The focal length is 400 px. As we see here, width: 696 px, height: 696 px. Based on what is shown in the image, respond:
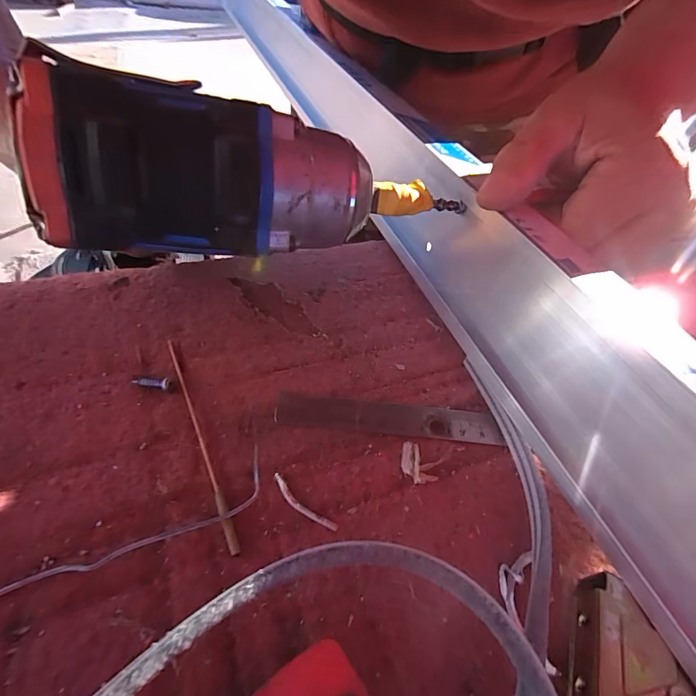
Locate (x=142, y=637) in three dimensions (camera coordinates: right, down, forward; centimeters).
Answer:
(-6.5, 9.2, 12.5)

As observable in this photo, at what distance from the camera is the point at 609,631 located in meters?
0.133

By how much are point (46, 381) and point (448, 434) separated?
0.613ft

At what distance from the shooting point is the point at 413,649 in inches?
5.31

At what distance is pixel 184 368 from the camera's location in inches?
7.62

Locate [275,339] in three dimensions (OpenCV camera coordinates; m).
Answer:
(-0.040, -0.005, 0.215)

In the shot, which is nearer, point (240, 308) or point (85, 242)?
point (85, 242)

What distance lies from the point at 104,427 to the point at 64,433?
1.5 centimetres

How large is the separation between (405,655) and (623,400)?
0.391ft

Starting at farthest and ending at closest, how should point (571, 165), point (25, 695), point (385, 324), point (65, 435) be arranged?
point (385, 324)
point (571, 165)
point (65, 435)
point (25, 695)

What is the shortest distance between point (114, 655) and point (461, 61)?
0.395 meters

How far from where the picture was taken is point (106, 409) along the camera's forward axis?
0.175 m

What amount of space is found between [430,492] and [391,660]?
6.1 cm

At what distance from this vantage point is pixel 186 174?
141mm

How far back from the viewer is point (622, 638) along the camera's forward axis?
132mm

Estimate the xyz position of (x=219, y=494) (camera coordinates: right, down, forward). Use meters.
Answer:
(-0.051, 0.058, 0.157)

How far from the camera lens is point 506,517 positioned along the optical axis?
168 millimetres

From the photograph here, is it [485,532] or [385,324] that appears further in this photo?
[385,324]

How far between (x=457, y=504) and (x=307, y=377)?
9.1 cm

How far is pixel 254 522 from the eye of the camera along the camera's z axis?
0.505ft

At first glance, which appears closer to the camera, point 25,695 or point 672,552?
point 25,695

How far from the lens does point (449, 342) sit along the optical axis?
0.231m

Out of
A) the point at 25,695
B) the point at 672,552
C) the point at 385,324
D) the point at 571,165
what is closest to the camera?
the point at 25,695
